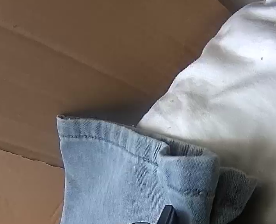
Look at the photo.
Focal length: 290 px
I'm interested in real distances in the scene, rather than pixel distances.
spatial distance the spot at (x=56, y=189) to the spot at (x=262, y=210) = 0.235 m.
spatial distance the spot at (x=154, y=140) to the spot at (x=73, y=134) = 0.095 m.
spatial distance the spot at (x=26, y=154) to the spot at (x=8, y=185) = 0.057 m.
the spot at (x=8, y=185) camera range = 0.295 m.
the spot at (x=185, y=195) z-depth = 0.114 m.
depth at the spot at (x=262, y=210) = 0.120 m.
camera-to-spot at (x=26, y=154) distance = 0.270 m.
